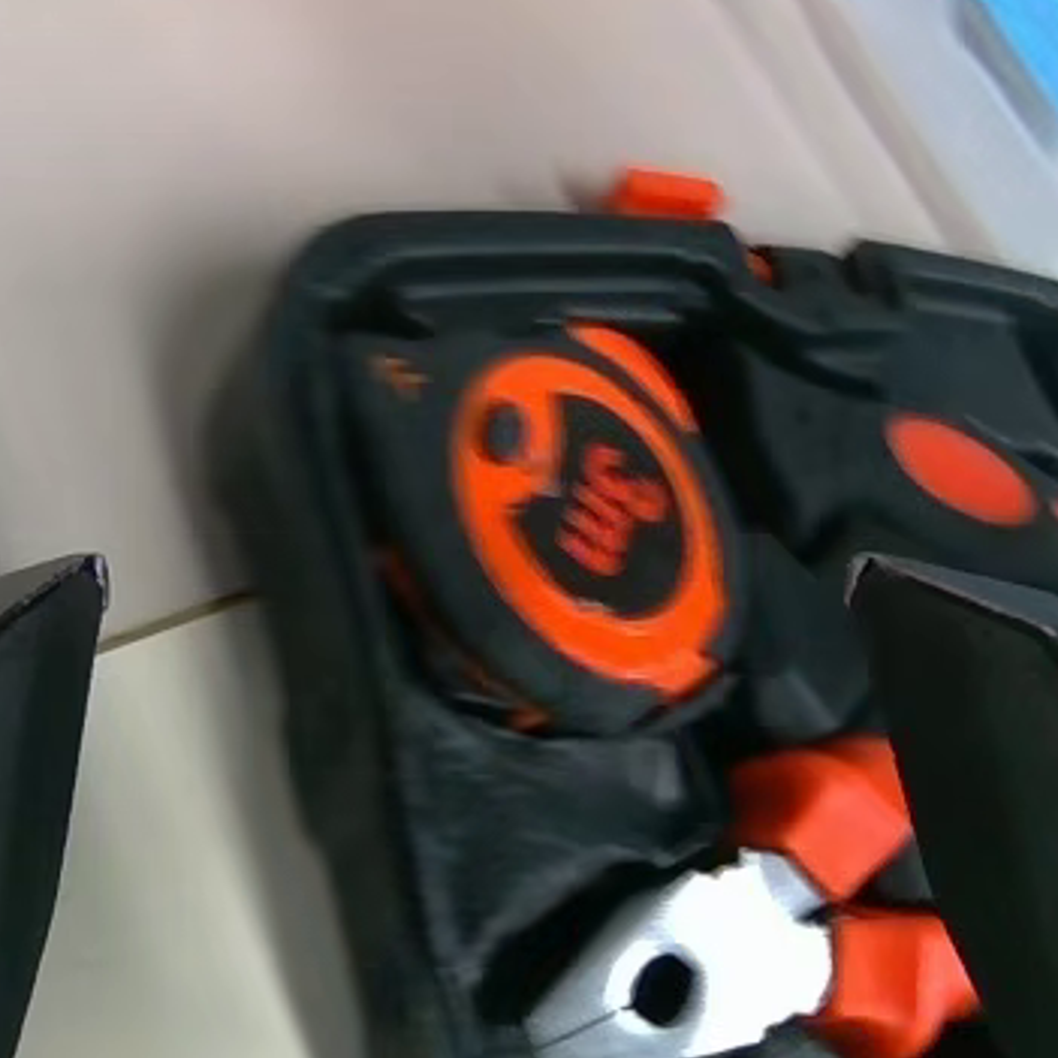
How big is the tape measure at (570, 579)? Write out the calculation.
Real span ≈ 5.4 cm
Edge pixels: (501, 337), (615, 734)
Span in the image = sqrt((615 - 501)^2 + (734 - 337)^2) = 413 px
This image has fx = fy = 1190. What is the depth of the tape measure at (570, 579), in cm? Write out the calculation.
Depth = focal length * real span / span in the image = 1190 * 5.4 / 413 = 15.6 cm
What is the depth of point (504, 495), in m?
0.147
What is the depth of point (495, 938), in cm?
12.8
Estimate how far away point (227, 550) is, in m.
0.157
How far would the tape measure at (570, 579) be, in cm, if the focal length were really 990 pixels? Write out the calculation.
Depth = focal length * real span / span in the image = 990 * 5.4 / 413 = 12.9 cm
